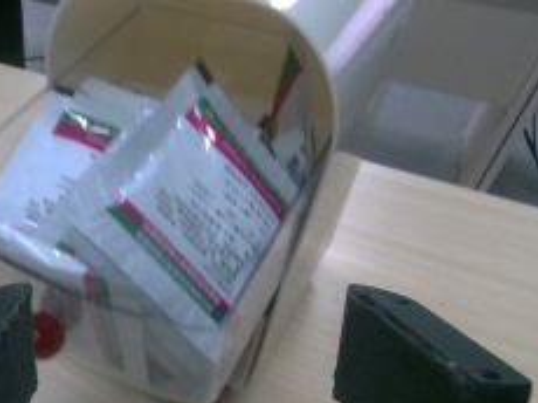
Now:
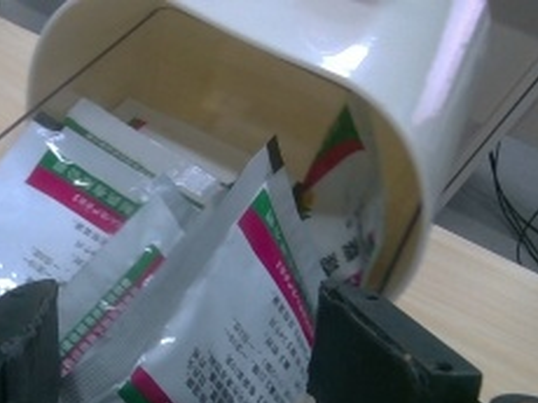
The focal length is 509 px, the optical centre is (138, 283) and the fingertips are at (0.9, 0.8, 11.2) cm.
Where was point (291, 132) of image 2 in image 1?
[259, 88]
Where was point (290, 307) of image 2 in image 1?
[249, 174]
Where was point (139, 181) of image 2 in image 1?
[134, 118]
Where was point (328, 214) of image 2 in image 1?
[288, 130]
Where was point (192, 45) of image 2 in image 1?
[174, 30]
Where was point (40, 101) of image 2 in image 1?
[57, 78]
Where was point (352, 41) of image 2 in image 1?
out of view
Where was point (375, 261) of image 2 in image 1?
[312, 158]
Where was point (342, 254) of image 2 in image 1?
[301, 154]
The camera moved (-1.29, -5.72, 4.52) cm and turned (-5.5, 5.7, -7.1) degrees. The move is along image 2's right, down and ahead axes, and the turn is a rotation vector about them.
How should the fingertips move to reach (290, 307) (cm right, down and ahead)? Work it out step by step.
Match in image 1: (249, 174)
Lens distortion: small
With the camera's turn undone = (249, 174) rotated by (5.5, -5.7, 7.1) degrees = (215, 136)
Disparity in y = 136 - 307 = -171 px
Pixels from centre = 136 - 283 = -147 px
Depth = (focal length · move down - pixels from centre · move ahead) / disparity = (509 · (-5.72) - (-147) · 4.52) / (-171) = (-2911.48 - (-664.44)) / (-171) = -2247.04 / (-171) = 13.1 cm
Right of the camera = (x - centre x) · depth / focal length = (290 - 138) · 13.1 / 509 = 3.9 cm
Down from the camera = (y - centre y) · depth / focal length = (307 - 283) · 13.1 / 509 = 0.6 cm
Offset = (right, down, depth) - fingertips = (3.9, 0.6, 13.1) - (0.9, 0.8, 11.2) = (3.0, -0.2, 1.9) cm
Is that point where the fingertips would close? no
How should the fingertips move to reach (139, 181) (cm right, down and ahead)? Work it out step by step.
Match in image 1: (134, 118)
Lens distortion: small
With the camera's turn undone = (134, 118) rotated by (5.5, -5.7, 7.1) degrees = (107, 59)
Disparity in y = 59 - 181 = -122 px
Pixels from centre = 59 - 283 = -224 px
Depth = (focal length · move down - pixels from centre · move ahead) / disparity = (509 · (-5.72) - (-224) · 4.52) / (-122) = (-2911.48 - (-1012.48)) / (-122) = -1899 / (-122) = 15.6 cm
Right of the camera = (x - centre x) · depth / focal length = (139 - 138) · 15.6 / 509 = 0.0 cm
Down from the camera = (y - centre y) · depth / focal length = (181 - 283) · 15.6 / 509 = -3.1 cm
Offset = (right, down, depth) - fingertips = (0.0, -3.1, 15.6) - (0.9, 0.8, 11.2) = (-0.9, -3.9, 4.4) cm
Is that point where the fingertips would close? no
